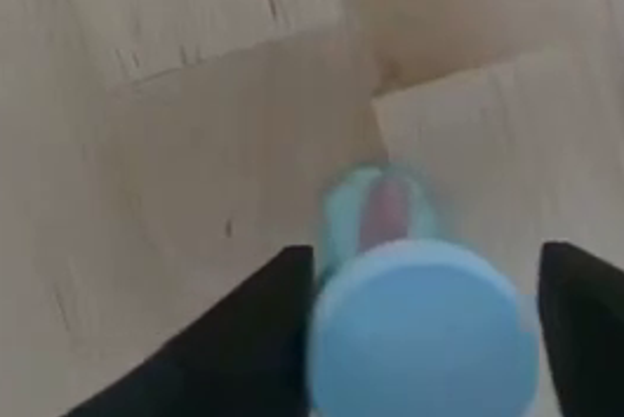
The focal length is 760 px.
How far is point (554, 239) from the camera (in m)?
0.146
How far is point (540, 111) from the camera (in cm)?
14.2
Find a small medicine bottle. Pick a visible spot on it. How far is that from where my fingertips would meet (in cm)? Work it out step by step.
Where the fingertips would meet: pixel (443, 280), depth ≈ 10.9 cm
Small medicine bottle: pixel (425, 347), depth ≈ 8.3 cm
Ahead = object depth − fingertip depth = 8.3 − 10.9 = -2.6 cm
Right of the fingertips ≈ -0.5 cm
Down from the fingertips ≈ 0.3 cm
Total distance = √(ahead² + right² + down²) = √((-2.6)² + (-0.5)² + 0.3²) = 2.7 cm
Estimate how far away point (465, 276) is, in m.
0.082
